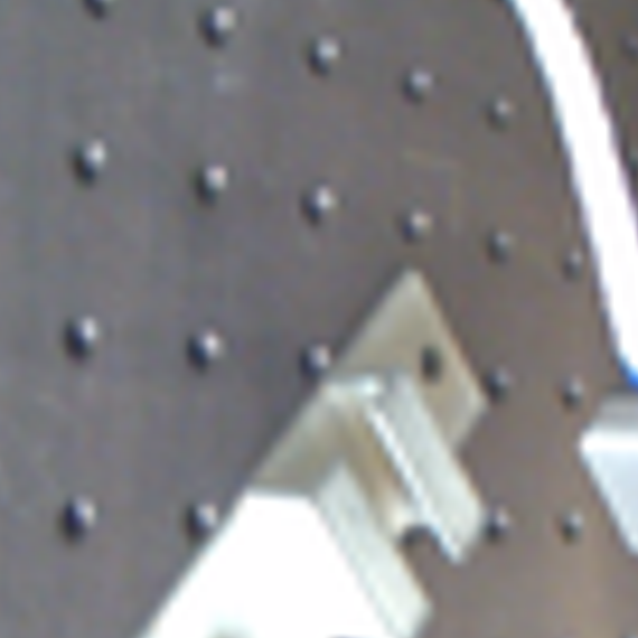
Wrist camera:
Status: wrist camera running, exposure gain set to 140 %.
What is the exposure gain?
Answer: 140 %
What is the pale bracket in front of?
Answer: The pale bracket is in front of a dark board dotted with holes.
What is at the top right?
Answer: It is a long, slightly curved white strip, possibly a cable or tube.
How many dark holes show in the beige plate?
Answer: One hole
What distance is the fixture at (314, 586) from the camera at?
Answer: 7.4 inches
